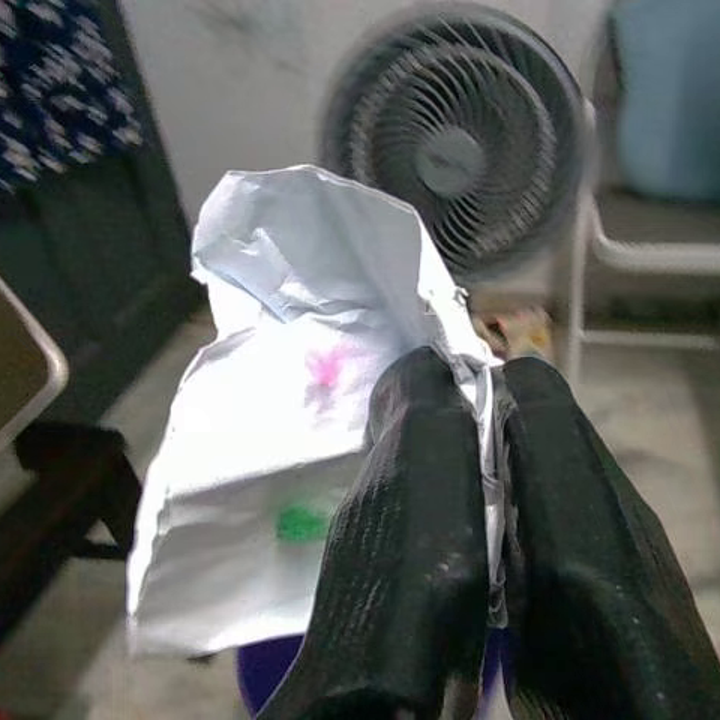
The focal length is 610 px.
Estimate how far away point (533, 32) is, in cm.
54.9
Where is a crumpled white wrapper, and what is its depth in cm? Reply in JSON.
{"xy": [306, 407], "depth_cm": 11.6}
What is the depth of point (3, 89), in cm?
100.7
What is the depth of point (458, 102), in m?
0.566
